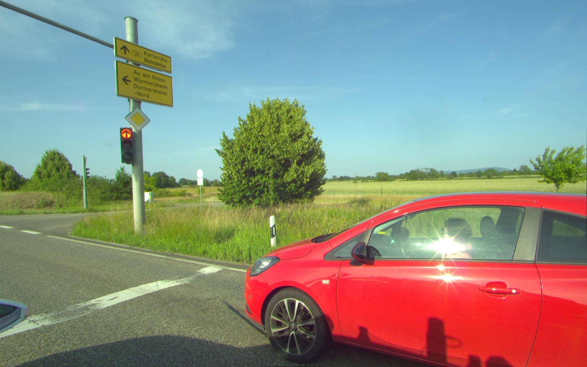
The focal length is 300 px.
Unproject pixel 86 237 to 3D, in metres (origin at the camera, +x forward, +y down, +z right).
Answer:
(10.00, 1.54, -6.90)

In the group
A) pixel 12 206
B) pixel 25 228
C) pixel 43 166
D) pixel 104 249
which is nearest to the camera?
pixel 104 249

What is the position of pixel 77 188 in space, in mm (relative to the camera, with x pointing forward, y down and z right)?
(27763, -34, -20038)

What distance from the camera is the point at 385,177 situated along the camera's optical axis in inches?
1571

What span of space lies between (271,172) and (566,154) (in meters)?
20.0

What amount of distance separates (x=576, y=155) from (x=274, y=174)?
68.4 ft

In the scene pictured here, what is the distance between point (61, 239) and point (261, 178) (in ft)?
33.7

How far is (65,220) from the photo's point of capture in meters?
15.2

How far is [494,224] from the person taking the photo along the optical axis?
2279 millimetres

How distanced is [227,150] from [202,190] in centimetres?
5321

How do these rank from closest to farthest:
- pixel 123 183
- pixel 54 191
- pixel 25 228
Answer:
pixel 25 228
pixel 54 191
pixel 123 183

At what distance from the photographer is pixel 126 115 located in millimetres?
9900

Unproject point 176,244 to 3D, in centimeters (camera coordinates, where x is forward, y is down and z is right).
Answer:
(796, 142, -311)

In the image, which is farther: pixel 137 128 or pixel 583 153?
pixel 583 153

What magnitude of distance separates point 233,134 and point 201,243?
11110mm

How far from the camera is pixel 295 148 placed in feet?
56.6

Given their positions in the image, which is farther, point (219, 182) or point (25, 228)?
point (219, 182)

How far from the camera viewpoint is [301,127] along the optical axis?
18.4 meters

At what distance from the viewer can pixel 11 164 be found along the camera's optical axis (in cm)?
4688

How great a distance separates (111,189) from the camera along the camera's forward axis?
96.7ft

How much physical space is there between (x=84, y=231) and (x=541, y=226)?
12272 mm

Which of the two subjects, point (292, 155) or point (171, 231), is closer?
point (171, 231)

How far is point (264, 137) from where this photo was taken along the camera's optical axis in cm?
1777
